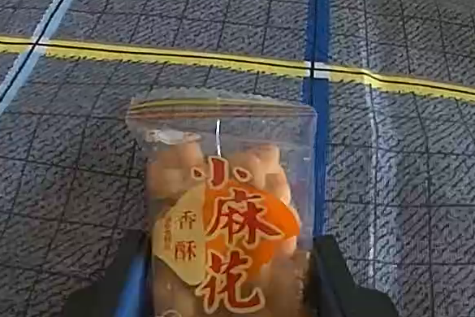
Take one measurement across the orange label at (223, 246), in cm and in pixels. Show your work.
Actual size ≈ 2.8 cm
Endpoints: (191, 286), (267, 193)
Apparent size = √((267 − 191)² + (286 − 193)²) = 120 px
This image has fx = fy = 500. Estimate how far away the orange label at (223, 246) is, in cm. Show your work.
Distance = focal length × actual size / apparent size = 500 × 2.8 / 120 = 11.7 cm
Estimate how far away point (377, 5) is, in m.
0.20
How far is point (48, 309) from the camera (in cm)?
11.7
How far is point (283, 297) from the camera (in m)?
0.10
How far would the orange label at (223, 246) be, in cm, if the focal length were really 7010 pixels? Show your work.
Distance = focal length × actual size / apparent size = 7010 × 2.8 / 120 = 163.6 cm
